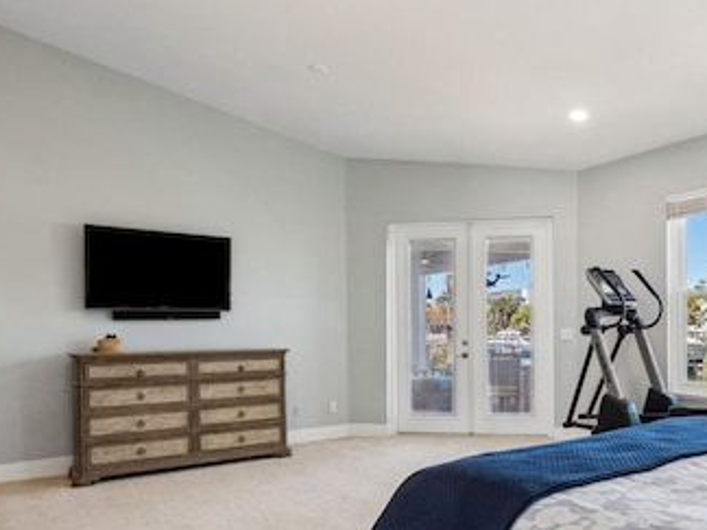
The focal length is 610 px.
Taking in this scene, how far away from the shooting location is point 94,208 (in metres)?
5.06

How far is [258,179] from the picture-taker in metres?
5.81

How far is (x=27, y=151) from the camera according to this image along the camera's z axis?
488 centimetres

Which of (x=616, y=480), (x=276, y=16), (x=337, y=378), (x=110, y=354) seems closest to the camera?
(x=616, y=480)

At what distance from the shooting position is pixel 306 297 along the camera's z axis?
595cm

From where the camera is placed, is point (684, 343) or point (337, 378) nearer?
point (684, 343)

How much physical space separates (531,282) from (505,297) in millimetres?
296

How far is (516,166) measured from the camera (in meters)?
5.86

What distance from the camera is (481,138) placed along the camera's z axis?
523 cm

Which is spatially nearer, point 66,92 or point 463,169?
point 66,92

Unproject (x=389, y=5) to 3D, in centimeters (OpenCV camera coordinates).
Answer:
(23, -136, 345)

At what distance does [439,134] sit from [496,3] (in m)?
2.04

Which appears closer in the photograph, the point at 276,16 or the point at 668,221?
the point at 276,16

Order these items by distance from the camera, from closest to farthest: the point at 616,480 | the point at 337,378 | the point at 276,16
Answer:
the point at 616,480
the point at 276,16
the point at 337,378

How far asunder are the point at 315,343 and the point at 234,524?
2.72 m

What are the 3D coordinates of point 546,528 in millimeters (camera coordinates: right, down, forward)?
(474, 648, 1382)

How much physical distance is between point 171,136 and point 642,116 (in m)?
3.69

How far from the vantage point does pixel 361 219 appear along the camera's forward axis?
245 inches

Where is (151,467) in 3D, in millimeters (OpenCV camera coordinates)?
(-1392, 1459, 4514)

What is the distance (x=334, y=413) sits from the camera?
5936 mm

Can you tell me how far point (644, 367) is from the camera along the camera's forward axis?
189 inches

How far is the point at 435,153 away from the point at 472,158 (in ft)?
1.15

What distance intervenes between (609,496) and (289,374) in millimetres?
4459
